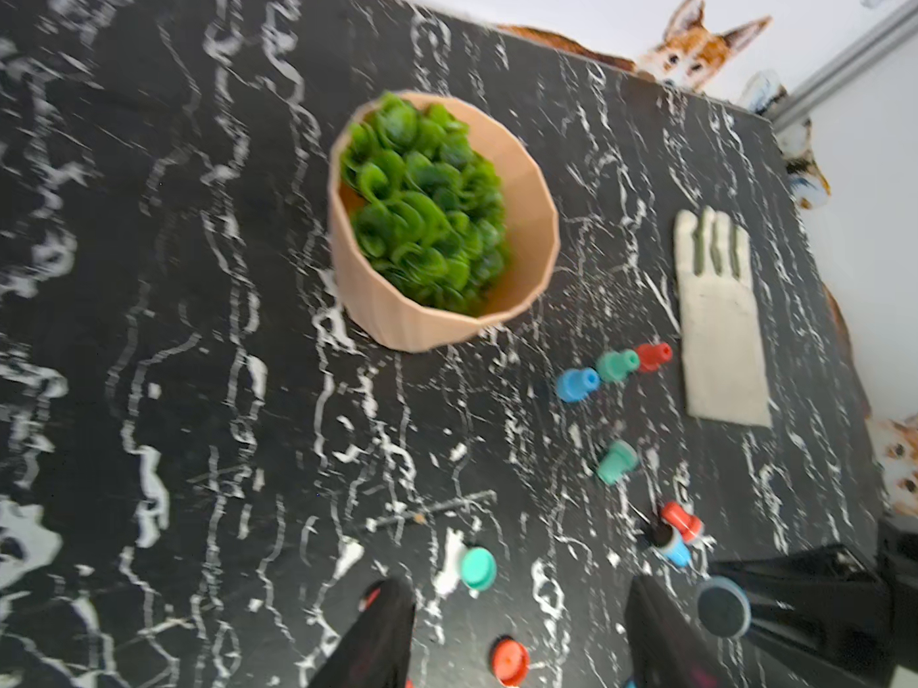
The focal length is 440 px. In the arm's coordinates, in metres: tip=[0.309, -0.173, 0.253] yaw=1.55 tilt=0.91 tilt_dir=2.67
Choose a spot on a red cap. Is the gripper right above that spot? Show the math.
Red cap: pixel (509, 660)
Going straight down, the gripper lands at: (348, 539)
Error right in the picture: about 0.118 m
Error up in the picture: about -0.080 m
Picture right, in the arm's axes = (cos(yaw), sin(yaw)) = (cos(1.55), sin(1.55)) = (0.021, 1.000)
Picture up, in the arm's axes = (-sin(yaw), cos(yaw)) = (-1.000, 0.021)
Move = error right * picture right + error up * picture up = 0.118 * (0.021, 1.000) + (-0.080) * (-1.000, 0.021) = (0.082, 0.116) m
Goal = tip + move = (0.309, -0.173) + (0.082, 0.116) = (0.391, -0.057) m
Length of the move = sqrt(0.082^2 + 0.116^2) = 0.142 m
Lined up (within 0.02 m)? 0.142 >= 0.02, so no
